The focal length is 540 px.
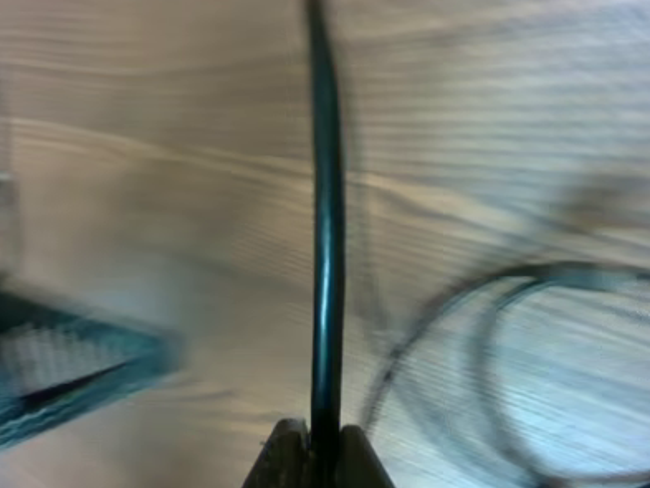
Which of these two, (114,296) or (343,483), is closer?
(343,483)

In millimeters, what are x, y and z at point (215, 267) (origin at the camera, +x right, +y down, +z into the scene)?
(-69, 15, 340)

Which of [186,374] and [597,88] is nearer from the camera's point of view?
[597,88]

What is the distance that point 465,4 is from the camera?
23.6 centimetres

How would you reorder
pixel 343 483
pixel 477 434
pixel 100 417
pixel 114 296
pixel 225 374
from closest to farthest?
pixel 343 483
pixel 477 434
pixel 225 374
pixel 114 296
pixel 100 417

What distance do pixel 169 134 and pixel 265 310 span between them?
12.4 centimetres

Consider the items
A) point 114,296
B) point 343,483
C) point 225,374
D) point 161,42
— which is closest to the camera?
point 343,483

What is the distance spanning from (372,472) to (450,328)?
0.20m

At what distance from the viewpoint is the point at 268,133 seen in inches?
11.81

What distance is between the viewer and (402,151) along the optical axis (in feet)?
0.86

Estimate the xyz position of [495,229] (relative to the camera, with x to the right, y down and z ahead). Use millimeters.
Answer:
(80, -7, 249)

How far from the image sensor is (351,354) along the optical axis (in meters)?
0.30

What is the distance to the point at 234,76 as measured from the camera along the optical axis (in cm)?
30.3

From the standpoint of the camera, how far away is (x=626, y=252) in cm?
22.4

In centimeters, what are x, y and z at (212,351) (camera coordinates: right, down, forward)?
(-7.5, 7.2, 35.7)

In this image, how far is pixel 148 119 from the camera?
1.123 feet

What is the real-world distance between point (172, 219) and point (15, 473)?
0.37 meters

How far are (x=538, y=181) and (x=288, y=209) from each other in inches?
5.25

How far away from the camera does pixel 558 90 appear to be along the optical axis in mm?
225

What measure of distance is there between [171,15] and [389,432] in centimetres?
27.2

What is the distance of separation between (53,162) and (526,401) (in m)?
0.36

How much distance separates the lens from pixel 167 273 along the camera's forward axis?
36.2 cm

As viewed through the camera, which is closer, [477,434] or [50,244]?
[477,434]
